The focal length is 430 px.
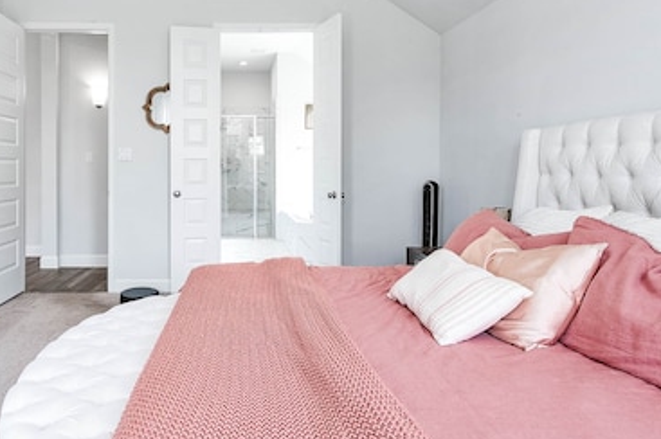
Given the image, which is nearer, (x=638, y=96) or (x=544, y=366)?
(x=544, y=366)

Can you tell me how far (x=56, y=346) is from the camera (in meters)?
1.31

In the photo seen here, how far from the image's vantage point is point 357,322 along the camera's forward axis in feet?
4.91

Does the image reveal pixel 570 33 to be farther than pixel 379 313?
Yes

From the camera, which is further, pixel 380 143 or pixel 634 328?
pixel 380 143

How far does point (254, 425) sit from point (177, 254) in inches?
110

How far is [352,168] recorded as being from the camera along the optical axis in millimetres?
3667

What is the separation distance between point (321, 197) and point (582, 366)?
2419mm

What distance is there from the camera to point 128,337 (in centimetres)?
140

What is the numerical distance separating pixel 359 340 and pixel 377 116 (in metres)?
2.64

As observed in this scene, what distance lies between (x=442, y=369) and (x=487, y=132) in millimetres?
2253

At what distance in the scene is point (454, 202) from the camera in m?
3.55

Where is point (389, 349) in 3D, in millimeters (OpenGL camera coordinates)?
(136, -349, -1306)

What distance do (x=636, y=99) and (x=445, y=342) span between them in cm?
142

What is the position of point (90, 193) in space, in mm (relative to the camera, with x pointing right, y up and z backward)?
(-2633, 281, -4229)

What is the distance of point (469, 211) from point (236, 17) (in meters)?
2.35

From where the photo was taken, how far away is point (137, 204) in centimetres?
336

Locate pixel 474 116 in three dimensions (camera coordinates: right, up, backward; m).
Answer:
(0.95, 0.76, -3.25)

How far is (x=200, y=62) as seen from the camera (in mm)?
3236

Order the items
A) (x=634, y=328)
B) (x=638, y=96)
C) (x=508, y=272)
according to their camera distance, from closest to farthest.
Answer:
(x=634, y=328), (x=508, y=272), (x=638, y=96)

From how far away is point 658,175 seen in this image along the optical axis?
6.08 feet

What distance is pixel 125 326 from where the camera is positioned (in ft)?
4.84

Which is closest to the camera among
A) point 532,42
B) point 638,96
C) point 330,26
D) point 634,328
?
point 634,328
